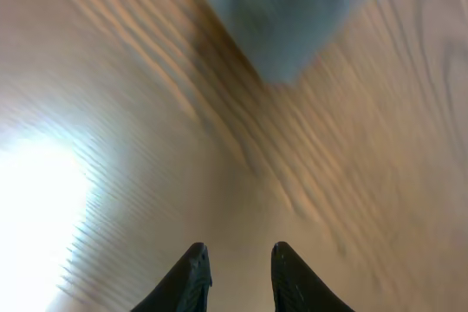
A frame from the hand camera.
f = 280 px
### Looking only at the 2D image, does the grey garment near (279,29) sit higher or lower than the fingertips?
higher

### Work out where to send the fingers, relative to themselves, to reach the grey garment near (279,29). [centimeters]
3.4 to the right; 6.4 up; 19.4 forward

